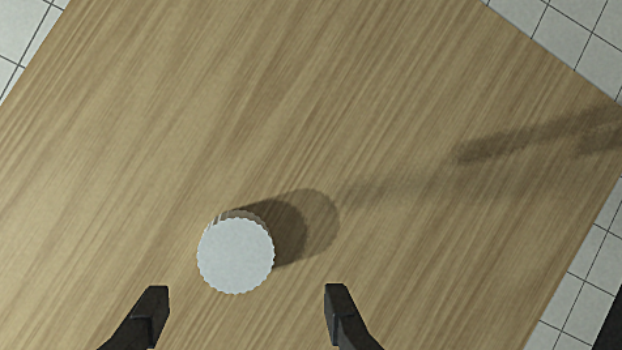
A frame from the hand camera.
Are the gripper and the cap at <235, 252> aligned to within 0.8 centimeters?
no
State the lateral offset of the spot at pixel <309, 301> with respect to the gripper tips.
Maybe 3.8 centimeters to the right.
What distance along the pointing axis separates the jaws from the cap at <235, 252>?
6.3 centimeters from the fingertips.
